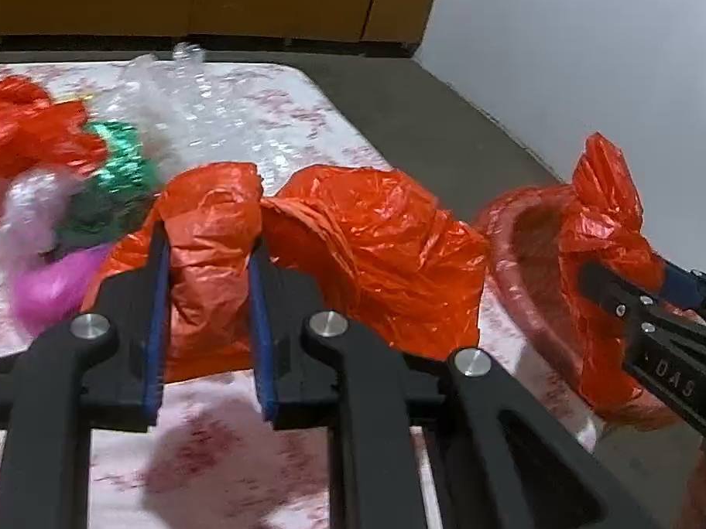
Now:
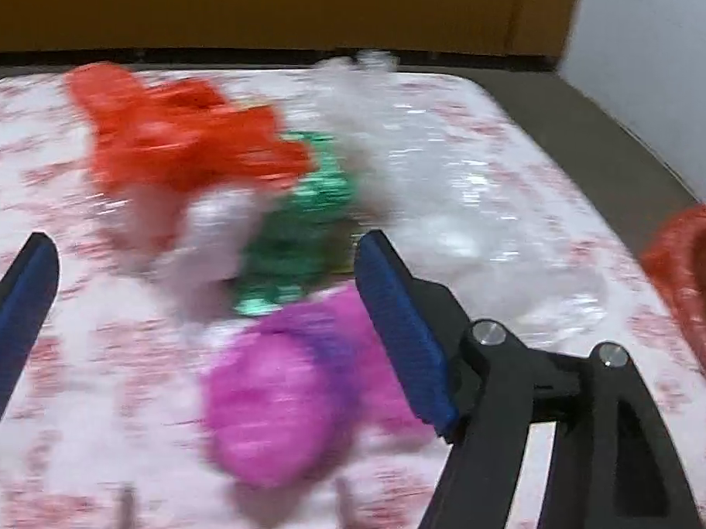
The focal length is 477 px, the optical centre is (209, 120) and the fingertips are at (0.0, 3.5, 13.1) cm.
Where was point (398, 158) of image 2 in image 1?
[198, 145]
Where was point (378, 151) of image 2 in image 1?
[177, 139]
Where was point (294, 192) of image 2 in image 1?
[98, 176]
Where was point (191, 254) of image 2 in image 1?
[8, 231]
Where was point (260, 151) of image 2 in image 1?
[64, 141]
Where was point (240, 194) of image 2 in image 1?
[46, 179]
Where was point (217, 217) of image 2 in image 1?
[28, 199]
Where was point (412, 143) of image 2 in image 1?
[217, 131]
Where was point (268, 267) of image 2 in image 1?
[78, 241]
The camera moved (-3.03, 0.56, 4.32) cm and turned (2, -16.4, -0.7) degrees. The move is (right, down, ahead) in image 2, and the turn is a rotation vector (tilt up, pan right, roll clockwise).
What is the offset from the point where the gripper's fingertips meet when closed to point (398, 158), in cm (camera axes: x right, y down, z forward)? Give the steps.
Match in image 1: (198, 145)
Lens distortion: too large to triangulate
Depth by eye ≈ 26.5 cm
Right of the camera ≈ 11.1 cm
Down from the camera ≈ 2.3 cm
Offset = (right, down, depth) − fingertips = (11.1, 2.3, 26.5) − (0.0, 3.5, 13.1) = (11.1, -1.2, 13.4) cm
Between the fingers? no
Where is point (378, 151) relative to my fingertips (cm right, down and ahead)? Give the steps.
Match in image 1: (177, 139)
Lens distortion: too large to triangulate
Depth by eye ≈ 26.9 cm
Right of the camera ≈ 10.0 cm
Down from the camera ≈ 1.8 cm
Offset = (right, down, depth) − fingertips = (10.0, 1.8, 26.9) − (0.0, 3.5, 13.1) = (10.0, -1.7, 13.8) cm
Between the fingers? no
